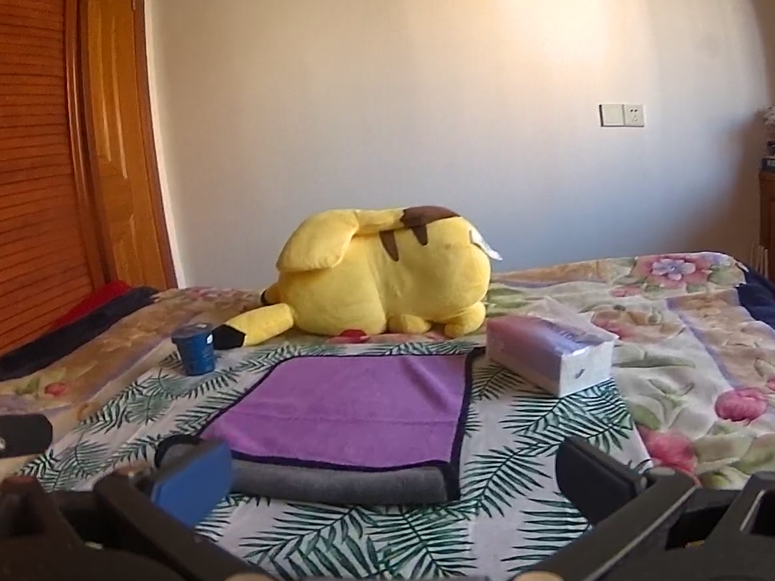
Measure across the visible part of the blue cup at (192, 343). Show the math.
Actual size ≈ 7.5 cm
Endpoints: (190, 324), (196, 375)
Size in the image = √((196 - 190)² + (375 - 324)²) = 51 px
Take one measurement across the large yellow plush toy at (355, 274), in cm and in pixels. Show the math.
Actual size ≈ 20.9 cm
Endpoints: (352, 210), (358, 329)
Size in the image = √((358 - 352)² + (329 - 210)²) = 119 px
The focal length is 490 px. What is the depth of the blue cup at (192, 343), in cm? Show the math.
Distance from the camera = focal length · actual size / size in the image = 490 · 7.5 / 51 = 72.1 cm
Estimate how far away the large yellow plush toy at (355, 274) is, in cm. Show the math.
Distance from the camera = focal length · actual size / size in the image = 490 · 20.9 / 119 = 86.1 cm
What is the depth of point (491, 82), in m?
1.582
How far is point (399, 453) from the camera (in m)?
0.448
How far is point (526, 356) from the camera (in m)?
0.565
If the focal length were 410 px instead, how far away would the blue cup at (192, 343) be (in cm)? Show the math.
Distance from the camera = focal length · actual size / size in the image = 410 · 7.5 / 51 = 60.3 cm
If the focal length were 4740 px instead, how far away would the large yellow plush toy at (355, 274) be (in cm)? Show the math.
Distance from the camera = focal length · actual size / size in the image = 4740 · 20.9 / 119 = 832.5 cm
